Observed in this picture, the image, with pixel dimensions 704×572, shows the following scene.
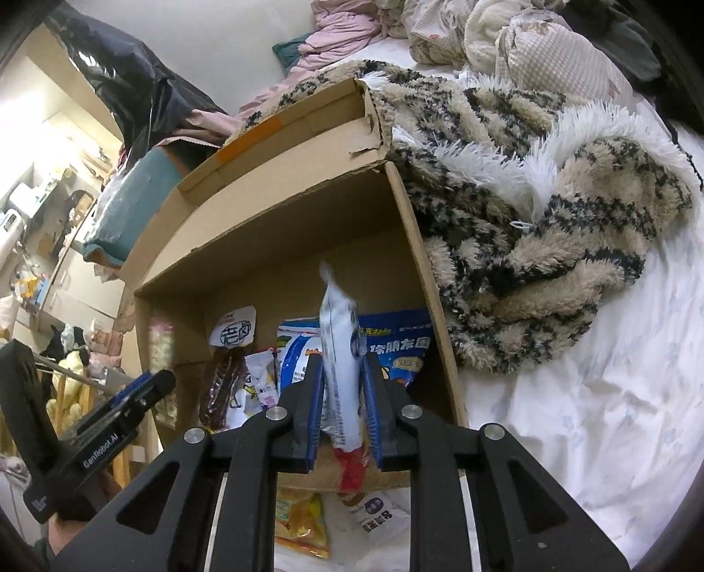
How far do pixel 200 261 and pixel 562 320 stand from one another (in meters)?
0.289

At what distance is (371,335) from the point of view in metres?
0.216

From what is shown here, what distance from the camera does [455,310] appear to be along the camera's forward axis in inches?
7.68

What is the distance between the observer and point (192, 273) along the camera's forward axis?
225mm

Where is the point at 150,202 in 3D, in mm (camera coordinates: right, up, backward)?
(-505, 239, -559)

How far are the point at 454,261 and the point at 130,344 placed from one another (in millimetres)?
2294

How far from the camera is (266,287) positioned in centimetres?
28.1

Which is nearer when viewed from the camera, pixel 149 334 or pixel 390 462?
pixel 390 462

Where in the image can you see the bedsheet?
(593, 417)

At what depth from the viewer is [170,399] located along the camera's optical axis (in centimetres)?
23.5

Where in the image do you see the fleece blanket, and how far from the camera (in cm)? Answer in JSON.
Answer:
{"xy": [549, 229], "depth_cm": 13.5}

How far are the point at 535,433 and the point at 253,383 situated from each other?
0.801 feet

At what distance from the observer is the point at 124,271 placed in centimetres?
22.8

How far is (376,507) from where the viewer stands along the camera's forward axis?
17.3 cm

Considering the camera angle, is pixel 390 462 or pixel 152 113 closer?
pixel 390 462

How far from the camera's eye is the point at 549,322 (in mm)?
153

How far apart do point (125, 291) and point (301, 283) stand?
283.9 centimetres

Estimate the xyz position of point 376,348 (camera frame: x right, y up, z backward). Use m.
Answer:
(0.027, -0.043, -0.203)

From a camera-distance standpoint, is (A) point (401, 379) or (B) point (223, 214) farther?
(B) point (223, 214)

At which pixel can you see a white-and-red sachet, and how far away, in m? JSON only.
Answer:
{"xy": [339, 352], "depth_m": 0.106}
